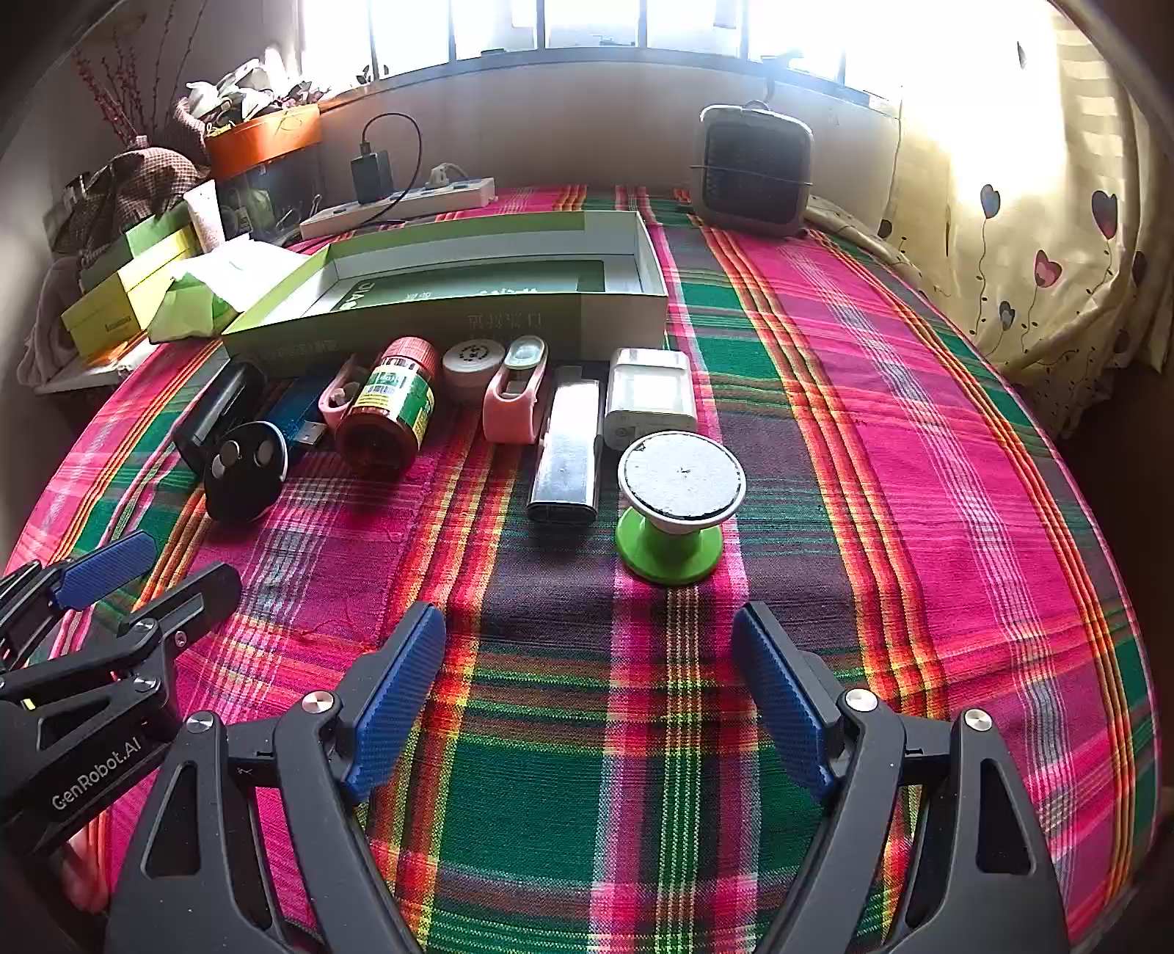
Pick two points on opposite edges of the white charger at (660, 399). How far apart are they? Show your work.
Actual size: about 3.2 cm
Opposite edges: (607, 399), (693, 399)
Size in the image = 693 - 607 = 86 px
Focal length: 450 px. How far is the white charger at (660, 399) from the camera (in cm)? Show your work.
Depth = focal length * actual size / size in the image = 450 * 3.2 / 86 = 16.7 cm
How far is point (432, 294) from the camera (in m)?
0.262
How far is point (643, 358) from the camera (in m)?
0.172
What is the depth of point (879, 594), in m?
0.123
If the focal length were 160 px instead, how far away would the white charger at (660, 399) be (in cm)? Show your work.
Depth = focal length * actual size / size in the image = 160 * 3.2 / 86 = 6.0 cm
